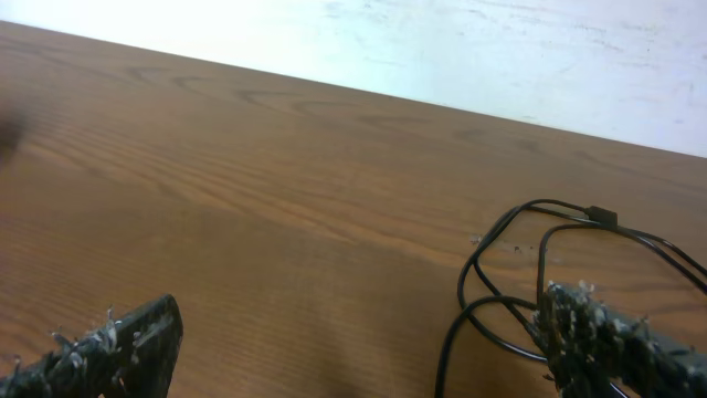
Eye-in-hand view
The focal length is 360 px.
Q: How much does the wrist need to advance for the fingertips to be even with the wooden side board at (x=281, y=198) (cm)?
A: 24.6 cm.
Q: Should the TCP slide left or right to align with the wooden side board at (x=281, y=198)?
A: Left.
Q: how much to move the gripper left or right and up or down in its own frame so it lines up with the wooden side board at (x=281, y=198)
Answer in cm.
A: Left by 6.9 cm, down by 7.5 cm.
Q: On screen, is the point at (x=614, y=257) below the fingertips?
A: No.
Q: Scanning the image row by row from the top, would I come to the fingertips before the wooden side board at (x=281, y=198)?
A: No.
